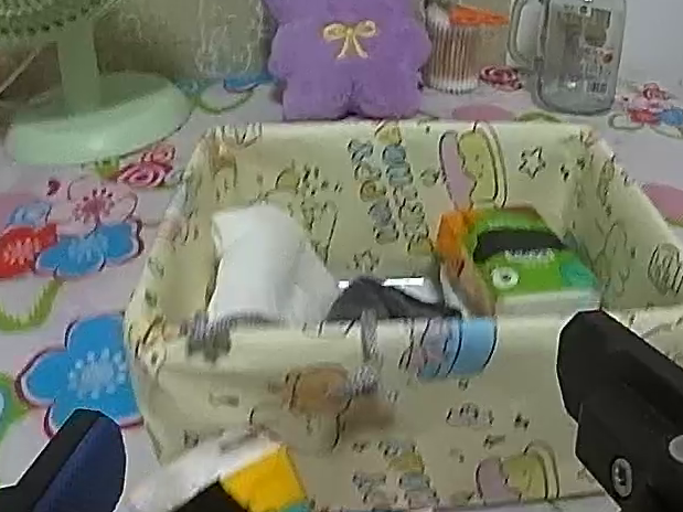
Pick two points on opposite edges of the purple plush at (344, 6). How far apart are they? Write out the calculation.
Actual size ≈ 12.5 cm
Endpoints: (273, 14), (416, 0)
Size in the image = sqrt((416 - 273)^2 + (14 - 0)^2) = 144 px
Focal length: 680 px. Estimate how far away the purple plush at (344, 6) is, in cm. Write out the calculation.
Depth = focal length * actual size / size in the image = 680 * 12.5 / 144 = 59.0 cm
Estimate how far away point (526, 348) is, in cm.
20.1
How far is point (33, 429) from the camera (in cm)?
27.6
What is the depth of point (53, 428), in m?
0.279
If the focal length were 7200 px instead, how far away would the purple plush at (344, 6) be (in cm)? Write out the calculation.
Depth = focal length * actual size / size in the image = 7200 * 12.5 / 144 = 625.0 cm
